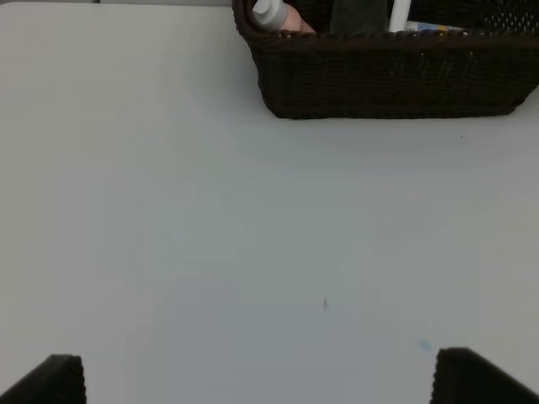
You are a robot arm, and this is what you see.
Along the approach direction, how far must the gripper still advance to reach the bottle near x=274, y=14?
A: 13.5 inches
B: 6.7 inches
C: 27.4 inches
Answer:
A
Determine the displacement, expressed in the gripper frame, that brings the fingertips to the dark basket near x=476, y=71.
A: left 7.1 inches, up 0.5 inches and forward 14.1 inches
B: right 7.1 inches, up 0.5 inches and forward 14.1 inches
Answer:
B
What would it take, sideways and vertically, for the arm to point at the bottle near x=274, y=14?
A: right 0.8 inches and down 2.2 inches
B: left 0.8 inches and up 2.2 inches
C: left 0.8 inches and down 2.2 inches
D: right 0.8 inches and up 2.2 inches
Answer:
D
